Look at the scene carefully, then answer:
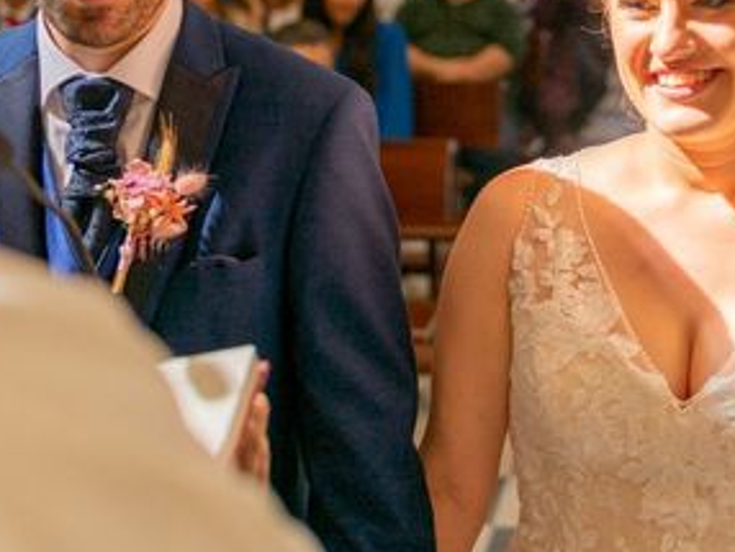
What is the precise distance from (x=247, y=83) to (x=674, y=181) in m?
0.59

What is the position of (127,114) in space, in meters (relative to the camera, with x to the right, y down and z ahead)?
(-0.24, -0.16, 1.91)

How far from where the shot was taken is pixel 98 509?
2.60 ft

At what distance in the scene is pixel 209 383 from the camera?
122 centimetres

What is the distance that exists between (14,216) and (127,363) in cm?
105

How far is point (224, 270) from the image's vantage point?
185 centimetres

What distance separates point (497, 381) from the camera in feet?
7.24

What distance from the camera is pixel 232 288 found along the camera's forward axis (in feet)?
6.06

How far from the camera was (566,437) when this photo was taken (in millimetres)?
2134

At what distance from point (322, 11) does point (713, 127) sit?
4.82 meters

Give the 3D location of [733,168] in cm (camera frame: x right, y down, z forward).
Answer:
(43, -13, 222)

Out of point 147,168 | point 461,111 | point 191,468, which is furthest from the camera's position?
point 461,111

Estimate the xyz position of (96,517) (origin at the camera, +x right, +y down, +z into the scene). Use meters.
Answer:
(-0.11, 0.10, 0.79)

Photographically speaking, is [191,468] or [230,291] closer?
[191,468]

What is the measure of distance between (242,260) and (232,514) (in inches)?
40.2

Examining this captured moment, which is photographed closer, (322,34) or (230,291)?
(230,291)

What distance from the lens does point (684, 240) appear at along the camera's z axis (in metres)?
2.21

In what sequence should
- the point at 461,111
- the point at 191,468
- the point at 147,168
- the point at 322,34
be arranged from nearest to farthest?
the point at 191,468 < the point at 147,168 < the point at 322,34 < the point at 461,111

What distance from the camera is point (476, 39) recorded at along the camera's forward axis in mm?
8154

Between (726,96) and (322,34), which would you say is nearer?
(726,96)

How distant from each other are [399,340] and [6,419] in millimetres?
1163

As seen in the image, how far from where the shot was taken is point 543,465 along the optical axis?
2.18 meters

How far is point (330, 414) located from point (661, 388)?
16.9 inches
